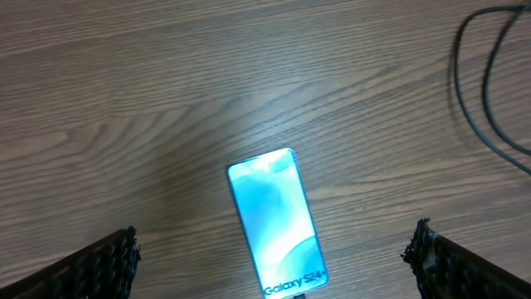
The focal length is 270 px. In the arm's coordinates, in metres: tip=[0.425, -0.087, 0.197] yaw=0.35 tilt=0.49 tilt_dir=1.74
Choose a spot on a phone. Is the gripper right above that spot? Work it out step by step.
Phone: at (264, 177)
Where the gripper would land: (247, 186)
Gap right in the image ≈ 0.018 m
Gap up in the image ≈ 0.011 m
Image right, in the arm's axes = (cos(yaw), sin(yaw)) = (cos(0.35), sin(0.35)) = (0.939, 0.343)
Image up, in the arm's axes = (-sin(yaw), cos(yaw)) = (-0.343, 0.939)
Move = gap right × image right + gap up × image up = 0.018 × (0.939, 0.343) + 0.011 × (-0.343, 0.939) = (0.013, 0.017) m
Goal = tip + move = (0.425, -0.087) + (0.013, 0.017) = (0.438, -0.070) m
Distance to move = √(0.013² + 0.017²) = 0.021 m
Lined up (within 0.02 m)? 0.021 ≥ 0.02, so no
